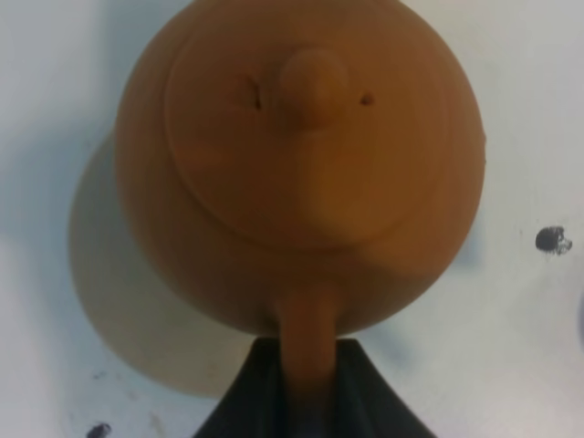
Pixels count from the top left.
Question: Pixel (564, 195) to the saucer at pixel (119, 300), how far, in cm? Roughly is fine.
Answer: 16 cm

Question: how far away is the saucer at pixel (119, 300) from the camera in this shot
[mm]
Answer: 199 mm

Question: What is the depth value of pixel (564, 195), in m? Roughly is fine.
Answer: 0.19 m

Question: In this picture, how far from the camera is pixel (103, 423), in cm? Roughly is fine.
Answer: 21 cm

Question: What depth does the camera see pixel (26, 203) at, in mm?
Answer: 207 mm

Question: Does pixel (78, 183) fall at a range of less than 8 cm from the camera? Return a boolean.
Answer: False

